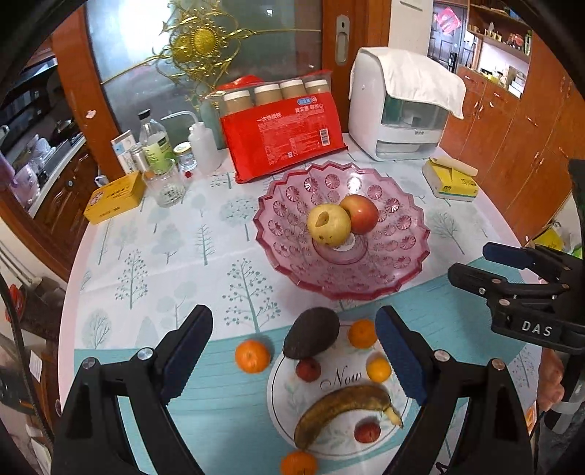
The white plate at (289, 398) and the counter at (146, 256): which of them is farther from the lens? The counter
the banana at (340, 407) further than 8.9 cm from cam Yes
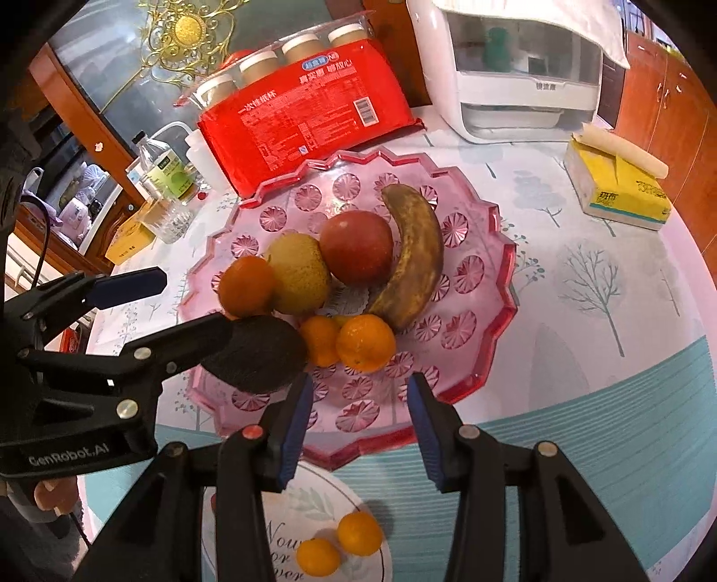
Point (185, 199) and the white plate at (314, 506): which of them is farther from the lens? Point (185, 199)
point (563, 303) further than 9 cm from cam Yes
